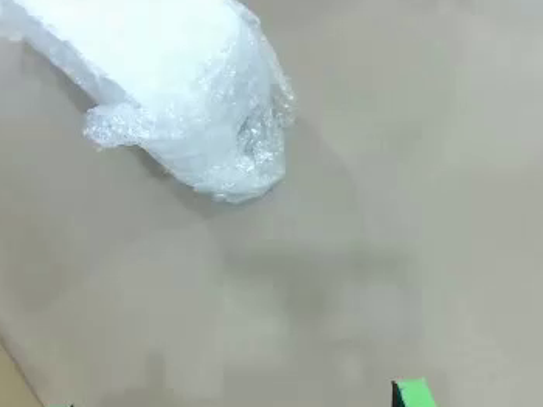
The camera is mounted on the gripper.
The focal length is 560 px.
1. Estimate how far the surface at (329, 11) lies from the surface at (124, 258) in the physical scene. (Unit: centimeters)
15.6 cm
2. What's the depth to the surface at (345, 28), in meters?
0.266 m
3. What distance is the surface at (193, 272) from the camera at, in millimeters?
251 mm
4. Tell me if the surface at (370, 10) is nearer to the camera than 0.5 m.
Yep
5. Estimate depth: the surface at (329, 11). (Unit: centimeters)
26.9 cm
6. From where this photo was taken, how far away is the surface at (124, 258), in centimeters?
25.5 cm
